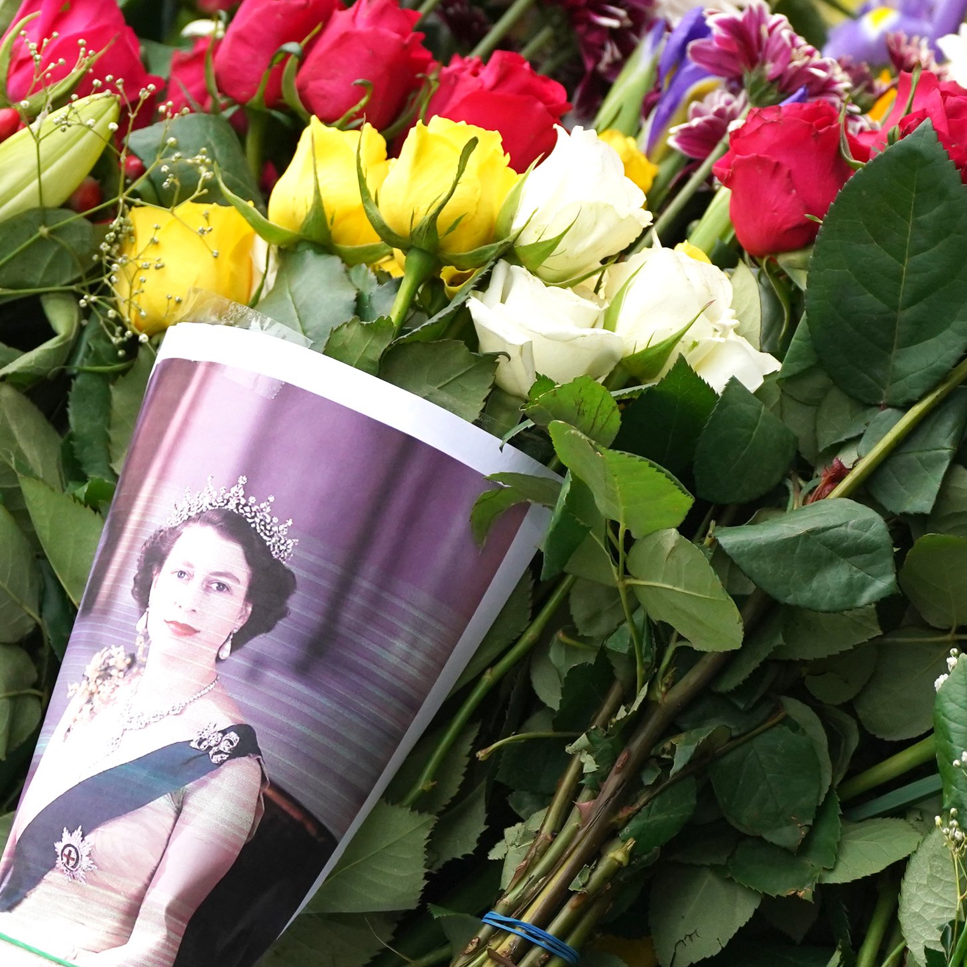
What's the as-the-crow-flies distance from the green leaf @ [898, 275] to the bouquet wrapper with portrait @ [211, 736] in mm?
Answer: 242 mm
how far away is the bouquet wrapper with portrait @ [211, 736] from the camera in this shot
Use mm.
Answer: 846 mm
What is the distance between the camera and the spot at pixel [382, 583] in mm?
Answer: 849 mm
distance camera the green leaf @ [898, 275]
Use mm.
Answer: 857 mm
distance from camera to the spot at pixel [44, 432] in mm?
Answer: 946 mm
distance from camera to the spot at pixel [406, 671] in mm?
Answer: 857 mm
